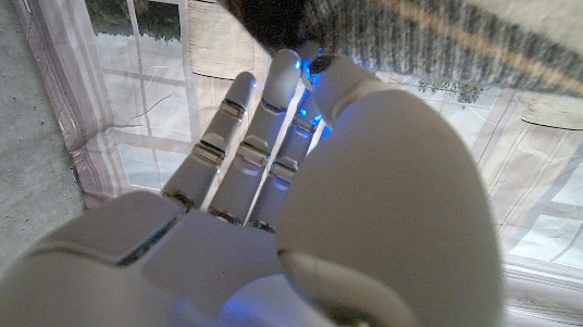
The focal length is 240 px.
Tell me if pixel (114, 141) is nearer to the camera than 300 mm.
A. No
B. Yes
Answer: A. No
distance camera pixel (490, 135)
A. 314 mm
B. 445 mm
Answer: B. 445 mm
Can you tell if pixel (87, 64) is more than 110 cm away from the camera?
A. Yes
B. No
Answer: B. No
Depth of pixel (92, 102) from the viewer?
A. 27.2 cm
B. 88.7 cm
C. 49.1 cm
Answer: C. 49.1 cm
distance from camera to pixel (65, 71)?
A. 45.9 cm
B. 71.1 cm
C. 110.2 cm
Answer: A. 45.9 cm
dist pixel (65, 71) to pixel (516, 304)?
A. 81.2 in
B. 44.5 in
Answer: B. 44.5 in
